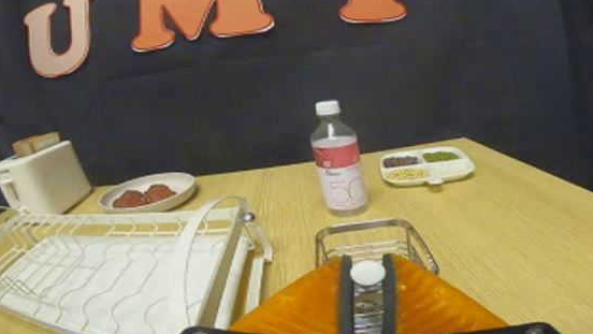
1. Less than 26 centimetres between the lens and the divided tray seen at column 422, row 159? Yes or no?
no
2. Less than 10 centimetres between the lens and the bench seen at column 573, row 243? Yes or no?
no
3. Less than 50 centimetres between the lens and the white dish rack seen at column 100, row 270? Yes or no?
yes
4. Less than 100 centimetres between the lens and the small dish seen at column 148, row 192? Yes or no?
yes
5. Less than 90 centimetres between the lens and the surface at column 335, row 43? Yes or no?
yes
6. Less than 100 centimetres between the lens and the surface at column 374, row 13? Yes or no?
yes
